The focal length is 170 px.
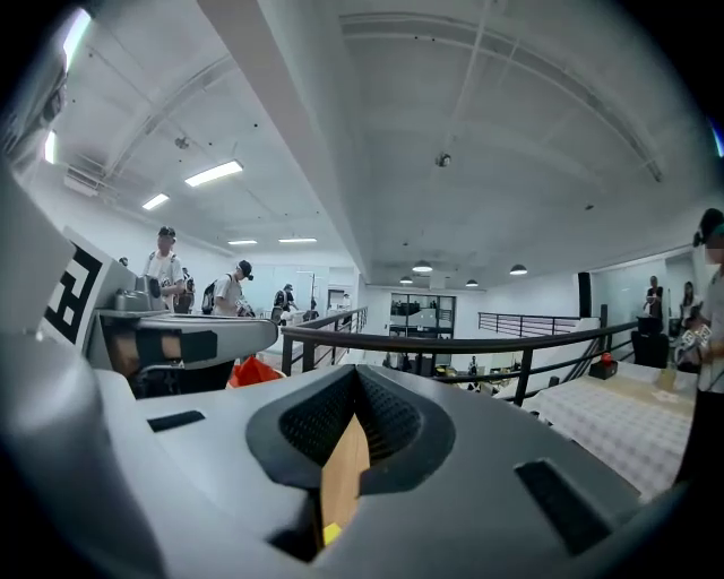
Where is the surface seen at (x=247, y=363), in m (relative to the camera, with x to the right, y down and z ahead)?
(-0.369, 0.267, 0.479)

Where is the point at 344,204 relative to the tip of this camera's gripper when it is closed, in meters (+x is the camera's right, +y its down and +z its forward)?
(-0.148, -0.930, 1.689)

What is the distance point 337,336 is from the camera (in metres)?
0.939

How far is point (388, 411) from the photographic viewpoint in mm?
73

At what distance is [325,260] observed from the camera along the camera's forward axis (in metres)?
5.559

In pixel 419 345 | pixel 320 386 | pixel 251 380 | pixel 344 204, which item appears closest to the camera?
pixel 320 386

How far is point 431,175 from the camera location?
2.624 m

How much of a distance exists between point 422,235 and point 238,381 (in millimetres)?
5057

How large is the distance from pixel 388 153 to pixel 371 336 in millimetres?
2765

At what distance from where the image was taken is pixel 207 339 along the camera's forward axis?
0.094 metres

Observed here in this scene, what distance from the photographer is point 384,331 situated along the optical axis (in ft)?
22.711

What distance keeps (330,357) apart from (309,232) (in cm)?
424.1

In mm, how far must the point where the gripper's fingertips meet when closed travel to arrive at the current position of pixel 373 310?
7143

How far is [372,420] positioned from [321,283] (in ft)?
18.060

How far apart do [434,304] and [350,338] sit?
22.248 feet

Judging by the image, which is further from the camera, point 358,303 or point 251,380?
point 358,303

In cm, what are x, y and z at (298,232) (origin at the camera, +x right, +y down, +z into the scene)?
(-194.3, -163.8, 522.7)

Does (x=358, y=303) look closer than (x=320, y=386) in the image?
No

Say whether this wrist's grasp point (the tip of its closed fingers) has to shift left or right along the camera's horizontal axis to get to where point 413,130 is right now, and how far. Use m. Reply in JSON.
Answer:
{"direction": "right", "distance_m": 0.771}

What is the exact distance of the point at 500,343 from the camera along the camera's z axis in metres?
0.837

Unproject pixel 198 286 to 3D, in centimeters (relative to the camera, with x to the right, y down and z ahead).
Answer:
(-465.0, 10.2, 391.0)

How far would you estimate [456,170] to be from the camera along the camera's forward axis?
2.378 metres

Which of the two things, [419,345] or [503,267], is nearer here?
[419,345]

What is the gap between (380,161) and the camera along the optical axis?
248.9 cm

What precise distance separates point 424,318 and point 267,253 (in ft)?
21.716

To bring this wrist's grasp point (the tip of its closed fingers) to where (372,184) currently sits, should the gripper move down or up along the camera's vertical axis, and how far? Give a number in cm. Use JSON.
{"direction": "up", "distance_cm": 197.2}

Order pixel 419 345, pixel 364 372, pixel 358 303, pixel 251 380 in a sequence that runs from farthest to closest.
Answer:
pixel 358 303 → pixel 419 345 → pixel 251 380 → pixel 364 372
